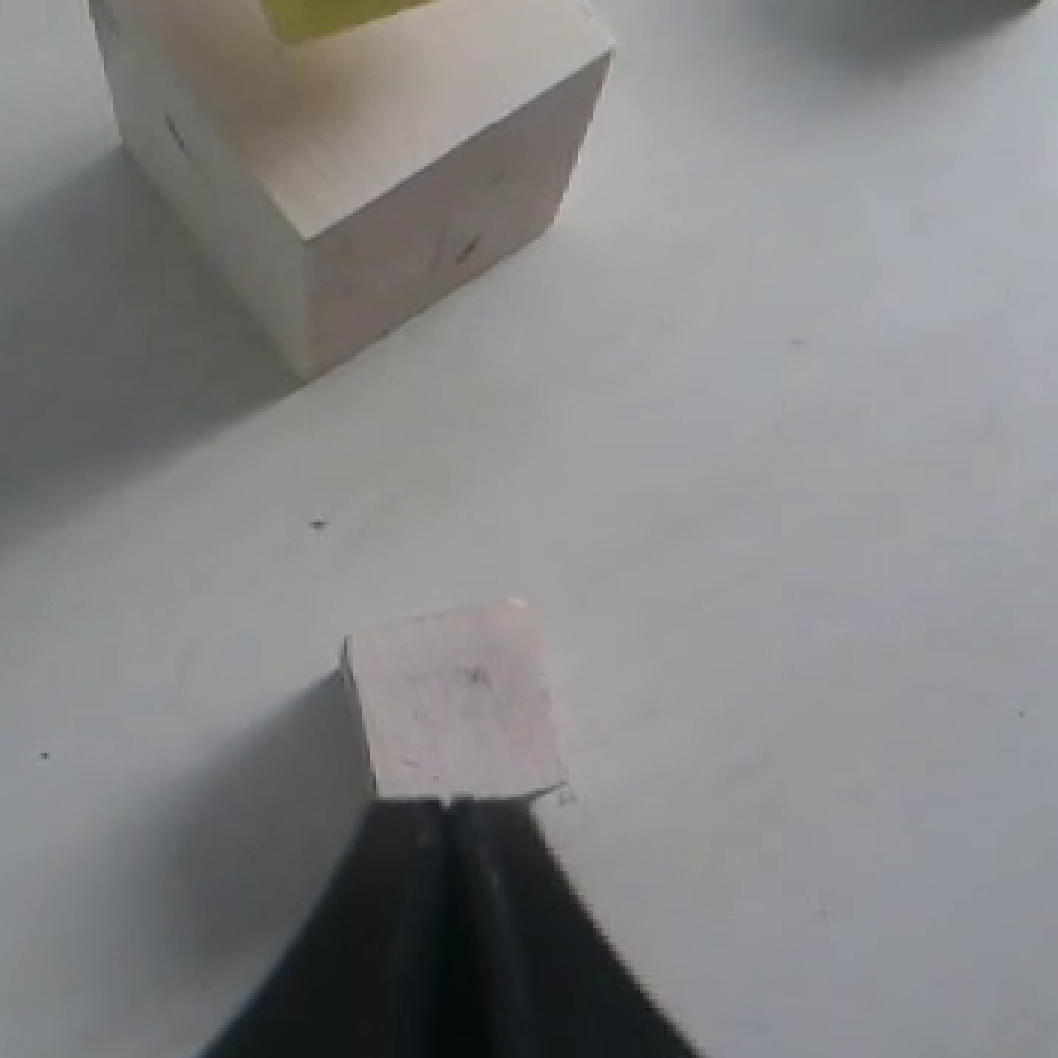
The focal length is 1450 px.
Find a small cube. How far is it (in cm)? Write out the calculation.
Position in the image: (457, 703)
Endpoints: (360, 731), (549, 691)
Span in pixels = √((549 − 360)² + (731 − 691)²) = 193 px
True span ≈ 4.0 cm
Depth = focal length × true span ÷ span in pixels = 1450 × 4.0 ÷ 193 = 30.1 cm
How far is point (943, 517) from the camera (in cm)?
36.1
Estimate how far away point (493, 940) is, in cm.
9.2
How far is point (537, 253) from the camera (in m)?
0.37
